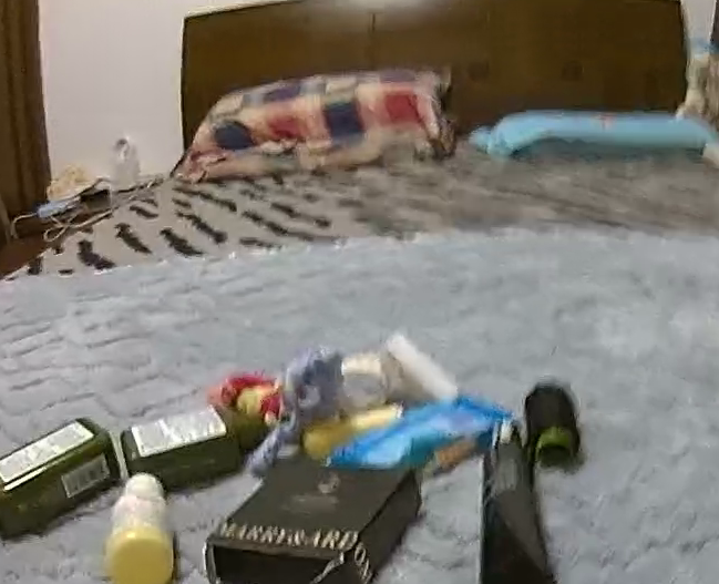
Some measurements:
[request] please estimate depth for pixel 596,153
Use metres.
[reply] ~1.509 metres
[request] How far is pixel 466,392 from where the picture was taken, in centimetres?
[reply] ~40.4 centimetres
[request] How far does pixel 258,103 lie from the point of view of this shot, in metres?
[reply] ~1.672 metres
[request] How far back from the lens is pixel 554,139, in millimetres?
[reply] ~1524 millimetres
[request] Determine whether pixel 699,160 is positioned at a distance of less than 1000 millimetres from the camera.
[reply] no
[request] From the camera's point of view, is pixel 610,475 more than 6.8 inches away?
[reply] yes
